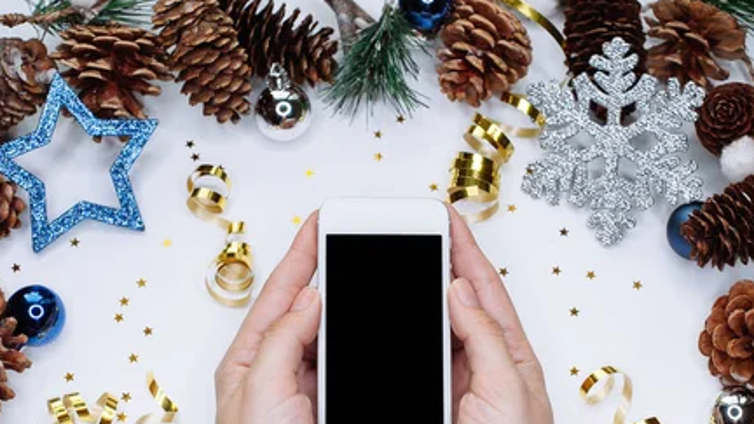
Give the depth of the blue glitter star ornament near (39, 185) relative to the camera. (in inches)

Roughly 35.7 inches.

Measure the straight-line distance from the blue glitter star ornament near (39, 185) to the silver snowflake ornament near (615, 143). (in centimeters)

About 30.0 centimeters, straight-line.

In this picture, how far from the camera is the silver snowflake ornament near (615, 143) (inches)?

Approximately 35.9 inches.

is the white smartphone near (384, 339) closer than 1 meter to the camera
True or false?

true

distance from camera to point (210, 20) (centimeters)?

It's roughly 90.7 centimeters from the lens.

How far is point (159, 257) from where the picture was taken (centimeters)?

Close to 91.6 centimeters.

